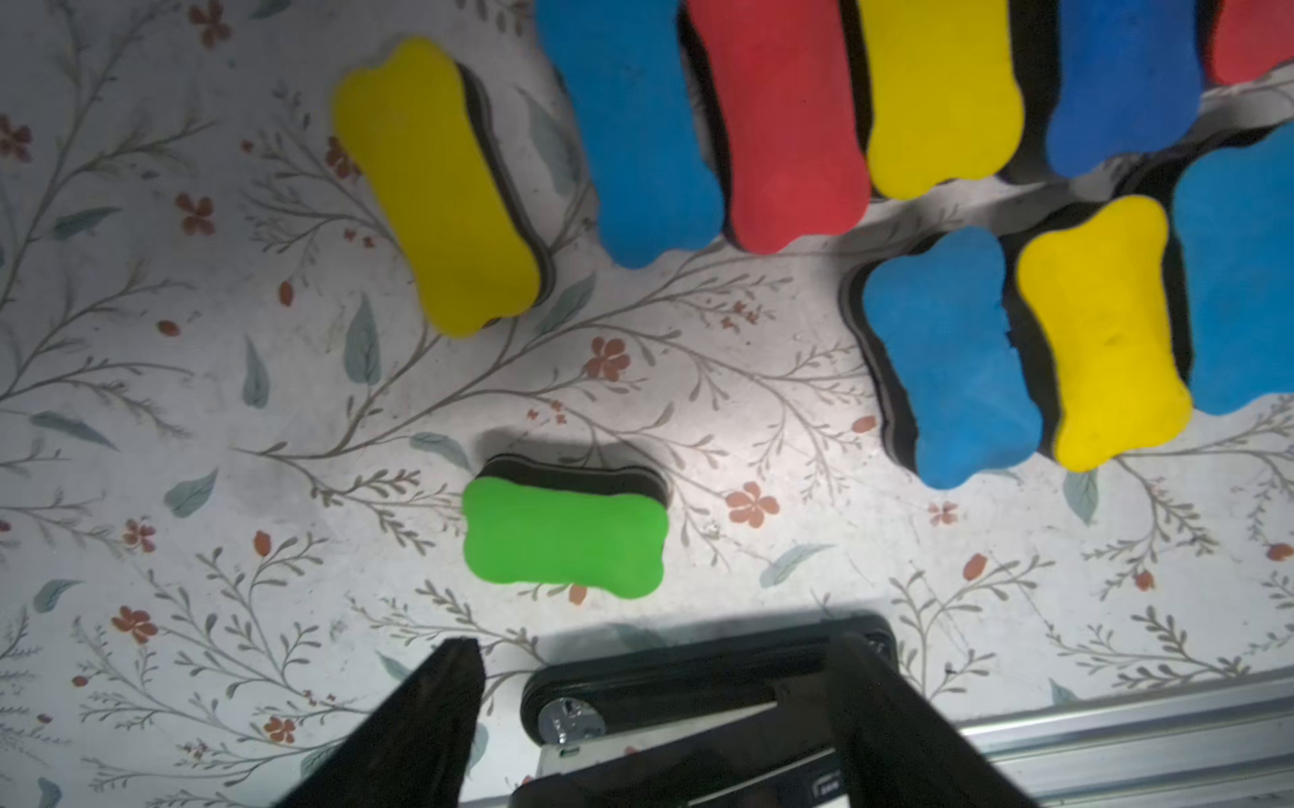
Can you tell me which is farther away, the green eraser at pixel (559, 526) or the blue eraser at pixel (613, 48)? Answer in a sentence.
In this photo, of the green eraser at pixel (559, 526) and the blue eraser at pixel (613, 48), the more distant one is the green eraser.
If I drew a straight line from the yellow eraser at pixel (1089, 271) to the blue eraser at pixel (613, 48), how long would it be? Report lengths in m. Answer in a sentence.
As the crow flies, the yellow eraser at pixel (1089, 271) to the blue eraser at pixel (613, 48) is 0.137 metres.
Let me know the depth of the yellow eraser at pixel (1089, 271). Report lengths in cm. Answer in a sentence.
Along the camera's viewing axis, the yellow eraser at pixel (1089, 271) is 12.1 centimetres out.
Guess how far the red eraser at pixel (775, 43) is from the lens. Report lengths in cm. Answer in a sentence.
Along the camera's viewing axis, the red eraser at pixel (775, 43) is 11.2 centimetres out.
